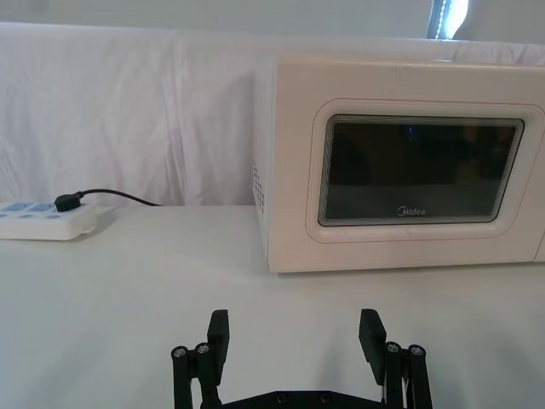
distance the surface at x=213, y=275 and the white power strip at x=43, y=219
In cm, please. 27.3 centimeters
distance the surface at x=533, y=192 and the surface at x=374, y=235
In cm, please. 19.9 centimeters
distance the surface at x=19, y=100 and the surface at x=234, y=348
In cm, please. 59.4 centimeters
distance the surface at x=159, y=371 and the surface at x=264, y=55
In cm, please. 53.2 centimeters
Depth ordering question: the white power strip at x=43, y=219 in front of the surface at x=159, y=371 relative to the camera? No
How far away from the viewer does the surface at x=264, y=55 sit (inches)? 24.1 inches
